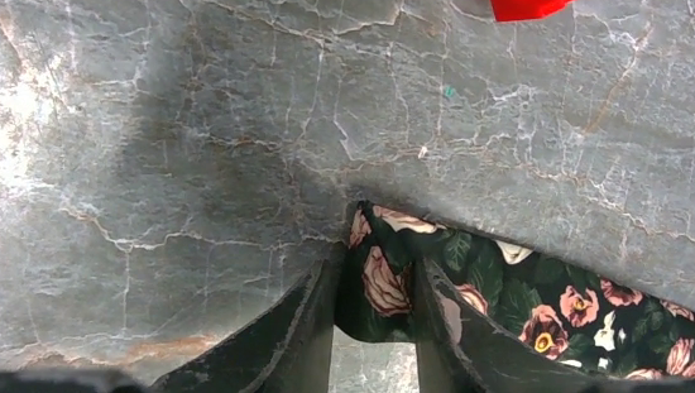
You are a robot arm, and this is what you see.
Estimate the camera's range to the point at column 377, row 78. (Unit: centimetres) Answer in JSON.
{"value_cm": 14.6}
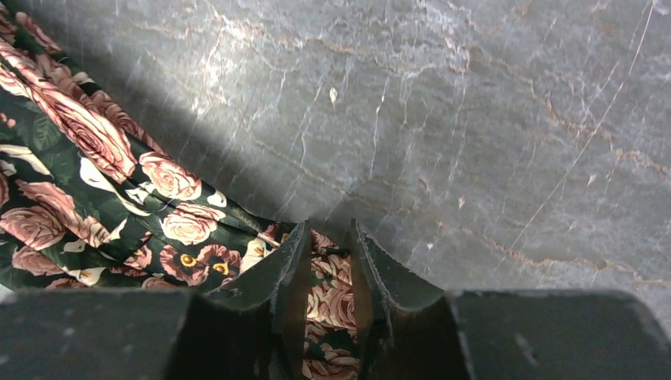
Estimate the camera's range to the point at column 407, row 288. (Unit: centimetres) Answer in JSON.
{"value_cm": 7.7}
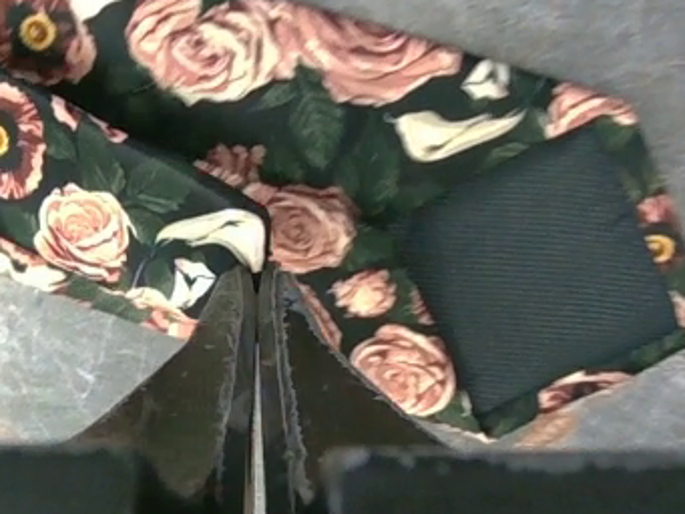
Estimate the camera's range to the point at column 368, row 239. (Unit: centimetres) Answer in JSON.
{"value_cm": 17.8}
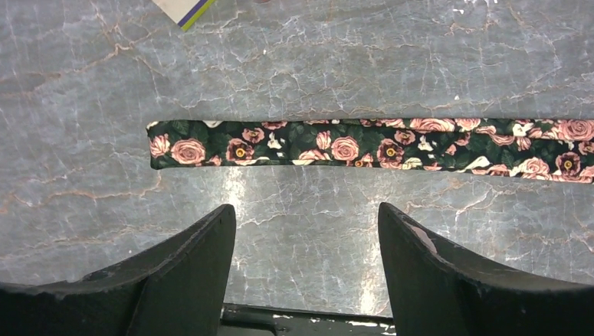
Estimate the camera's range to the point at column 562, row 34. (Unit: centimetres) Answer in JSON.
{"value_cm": 28.6}
